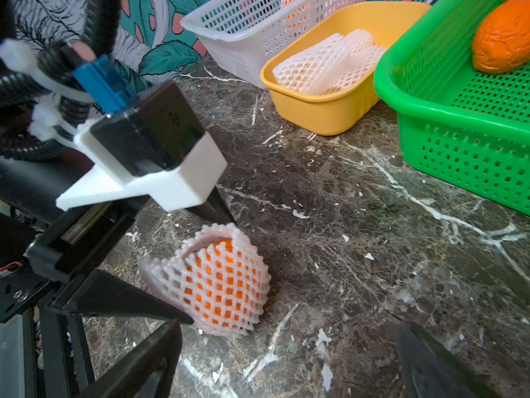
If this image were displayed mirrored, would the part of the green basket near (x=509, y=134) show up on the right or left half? Left
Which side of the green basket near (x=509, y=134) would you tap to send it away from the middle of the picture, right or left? Left
